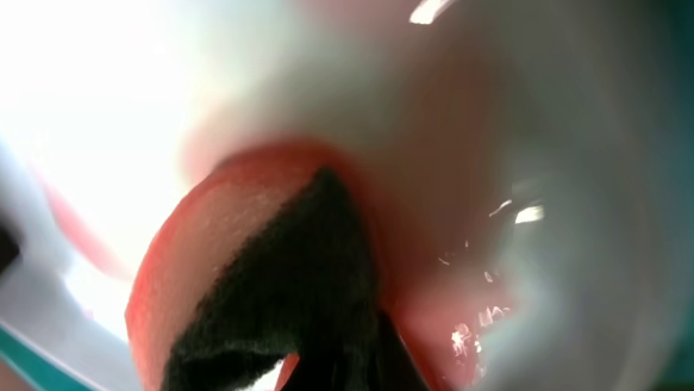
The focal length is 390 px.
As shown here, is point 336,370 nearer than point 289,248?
Yes

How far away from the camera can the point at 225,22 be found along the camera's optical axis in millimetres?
74

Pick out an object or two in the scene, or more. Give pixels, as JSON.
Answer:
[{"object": "red sponge", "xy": [223, 258]}]

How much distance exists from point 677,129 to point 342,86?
5.8 cm

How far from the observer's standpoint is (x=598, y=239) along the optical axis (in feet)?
0.252

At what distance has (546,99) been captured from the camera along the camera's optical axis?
65 millimetres

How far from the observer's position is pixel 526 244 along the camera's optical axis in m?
0.083

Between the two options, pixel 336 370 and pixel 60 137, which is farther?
pixel 60 137

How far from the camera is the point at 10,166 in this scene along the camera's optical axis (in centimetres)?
12.2

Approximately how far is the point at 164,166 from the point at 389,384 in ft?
0.254

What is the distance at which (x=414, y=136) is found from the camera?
0.077 meters

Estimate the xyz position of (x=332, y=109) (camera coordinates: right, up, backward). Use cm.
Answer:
(-0.3, 1.8, -7.9)

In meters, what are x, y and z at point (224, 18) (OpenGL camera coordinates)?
(-0.024, 0.034, -0.074)

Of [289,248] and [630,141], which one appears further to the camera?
[289,248]

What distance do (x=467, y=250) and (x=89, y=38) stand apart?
0.320ft

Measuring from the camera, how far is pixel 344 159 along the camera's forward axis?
84 mm

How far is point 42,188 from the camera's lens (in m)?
0.125

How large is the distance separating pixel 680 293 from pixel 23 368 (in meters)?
0.271
